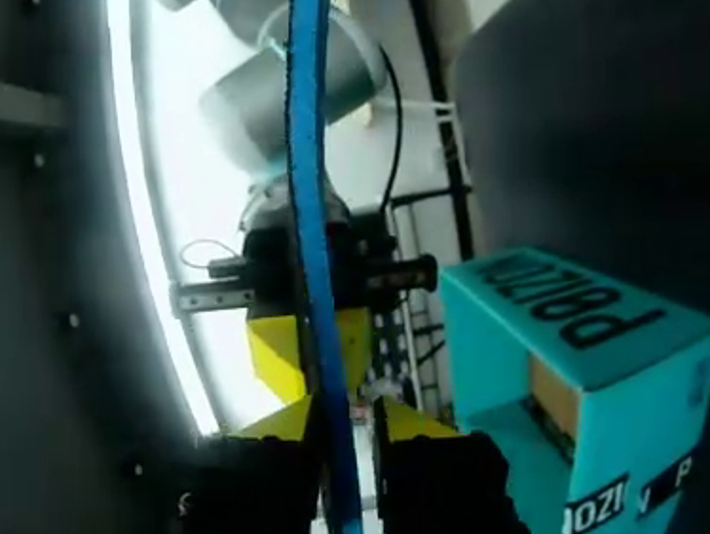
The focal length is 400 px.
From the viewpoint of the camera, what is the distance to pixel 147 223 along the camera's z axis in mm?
2729

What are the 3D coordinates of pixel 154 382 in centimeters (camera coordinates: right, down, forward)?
(-170.6, 101.2, 303.8)

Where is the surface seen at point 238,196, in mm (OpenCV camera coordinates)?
(-909, -541, 2997)

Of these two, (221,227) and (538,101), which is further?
(221,227)

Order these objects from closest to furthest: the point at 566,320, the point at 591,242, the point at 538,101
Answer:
1. the point at 566,320
2. the point at 591,242
3. the point at 538,101

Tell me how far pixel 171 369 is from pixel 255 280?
3064 millimetres

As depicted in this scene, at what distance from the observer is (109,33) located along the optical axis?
2305 millimetres

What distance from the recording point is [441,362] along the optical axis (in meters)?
3.384

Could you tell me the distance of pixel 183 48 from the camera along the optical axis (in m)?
2.712

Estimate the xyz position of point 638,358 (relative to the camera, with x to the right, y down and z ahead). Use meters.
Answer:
(0.205, 0.069, 0.232)

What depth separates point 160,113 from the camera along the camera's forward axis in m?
2.835

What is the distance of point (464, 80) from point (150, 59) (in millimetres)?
3108

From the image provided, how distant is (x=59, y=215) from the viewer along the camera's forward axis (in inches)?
104.22

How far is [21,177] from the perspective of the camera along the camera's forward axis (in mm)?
2166

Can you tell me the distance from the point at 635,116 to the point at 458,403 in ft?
1.735

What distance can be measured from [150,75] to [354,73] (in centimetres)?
330.0

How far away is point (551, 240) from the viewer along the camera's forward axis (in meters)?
0.522

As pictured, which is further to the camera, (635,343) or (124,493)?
(124,493)

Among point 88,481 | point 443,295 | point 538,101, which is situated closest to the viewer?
point 538,101

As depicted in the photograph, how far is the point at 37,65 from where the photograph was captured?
2.203 metres

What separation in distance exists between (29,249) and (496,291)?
121.65 inches

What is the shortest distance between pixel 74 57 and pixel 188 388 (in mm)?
2935

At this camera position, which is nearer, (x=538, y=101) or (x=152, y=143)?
(x=538, y=101)
